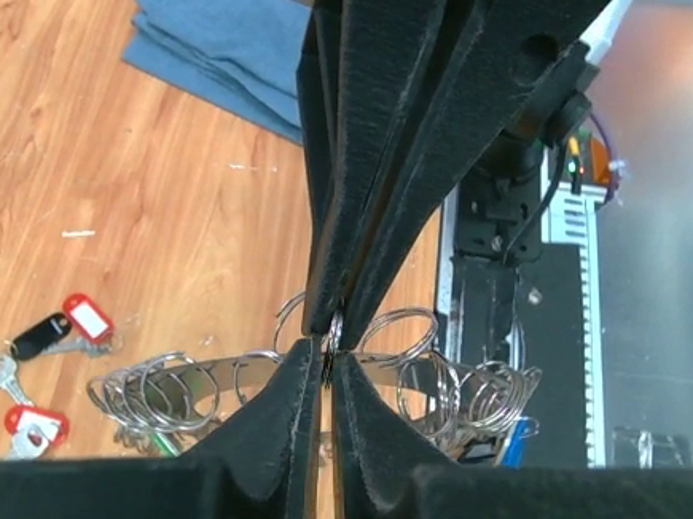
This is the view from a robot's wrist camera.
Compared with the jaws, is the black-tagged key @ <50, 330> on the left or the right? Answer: left
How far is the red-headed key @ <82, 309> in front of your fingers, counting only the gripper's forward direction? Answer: 204 mm
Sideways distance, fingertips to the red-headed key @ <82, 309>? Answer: 192 mm to the left
